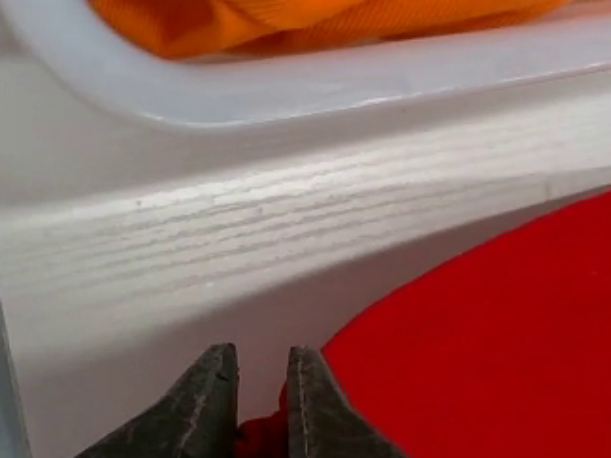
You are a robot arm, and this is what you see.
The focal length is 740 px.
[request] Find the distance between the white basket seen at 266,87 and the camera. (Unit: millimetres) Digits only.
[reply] 147
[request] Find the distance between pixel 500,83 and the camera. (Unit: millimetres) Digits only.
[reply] 171
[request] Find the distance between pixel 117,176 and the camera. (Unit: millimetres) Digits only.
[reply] 239
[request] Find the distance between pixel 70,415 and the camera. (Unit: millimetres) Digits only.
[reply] 228
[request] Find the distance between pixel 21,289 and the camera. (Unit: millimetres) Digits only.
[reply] 225
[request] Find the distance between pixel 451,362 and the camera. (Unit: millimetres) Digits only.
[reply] 262
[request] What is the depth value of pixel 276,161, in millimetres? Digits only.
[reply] 262
